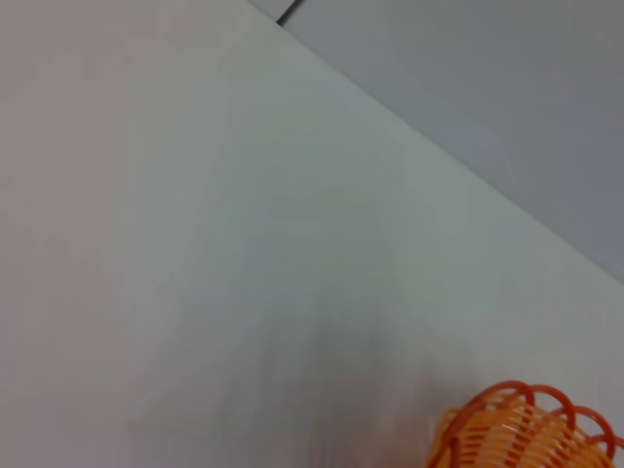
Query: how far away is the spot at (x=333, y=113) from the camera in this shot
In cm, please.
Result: 32.2 centimeters
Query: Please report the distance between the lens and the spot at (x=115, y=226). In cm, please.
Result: 20.4 centimeters
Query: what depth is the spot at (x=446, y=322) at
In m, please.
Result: 0.308 meters
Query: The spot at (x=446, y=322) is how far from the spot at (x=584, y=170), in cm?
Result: 16.3 centimeters
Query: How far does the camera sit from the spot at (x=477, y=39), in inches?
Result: 12.5 inches
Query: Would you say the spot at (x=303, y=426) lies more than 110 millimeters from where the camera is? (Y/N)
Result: Y
